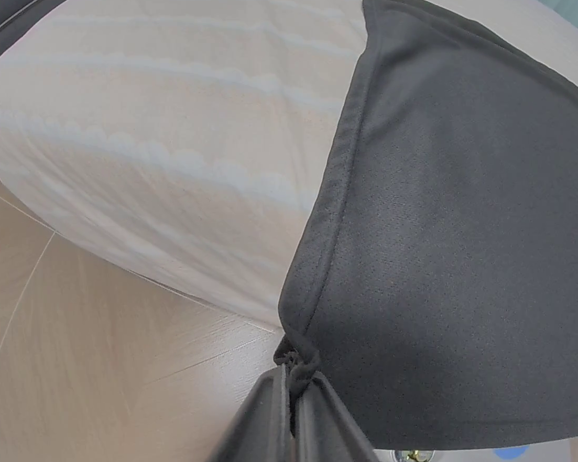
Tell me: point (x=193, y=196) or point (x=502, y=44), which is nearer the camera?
point (x=193, y=196)
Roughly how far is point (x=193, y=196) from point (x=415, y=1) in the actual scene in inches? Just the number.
13.3
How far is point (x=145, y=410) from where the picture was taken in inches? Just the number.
17.1
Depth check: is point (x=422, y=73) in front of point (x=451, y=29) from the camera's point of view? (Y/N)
Y
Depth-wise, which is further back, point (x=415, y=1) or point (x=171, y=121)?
point (x=415, y=1)
